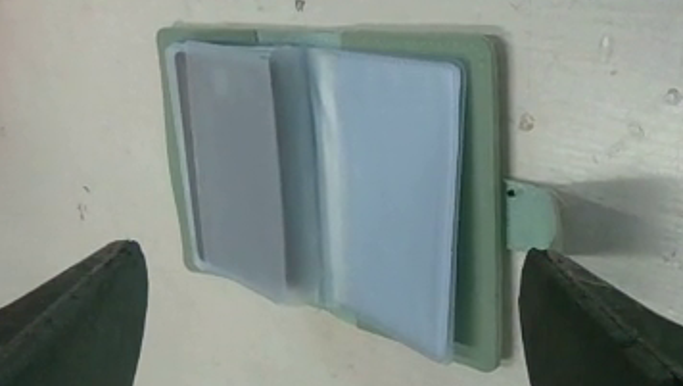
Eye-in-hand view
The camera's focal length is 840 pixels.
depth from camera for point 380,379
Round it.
31 centimeters.
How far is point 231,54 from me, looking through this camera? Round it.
30 centimeters.
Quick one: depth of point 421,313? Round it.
27 centimeters.
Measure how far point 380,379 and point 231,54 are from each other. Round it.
13 centimeters.
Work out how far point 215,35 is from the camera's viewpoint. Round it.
32 centimeters.
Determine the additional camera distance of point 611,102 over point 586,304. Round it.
11 centimeters.
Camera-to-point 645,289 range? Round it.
23 centimeters.
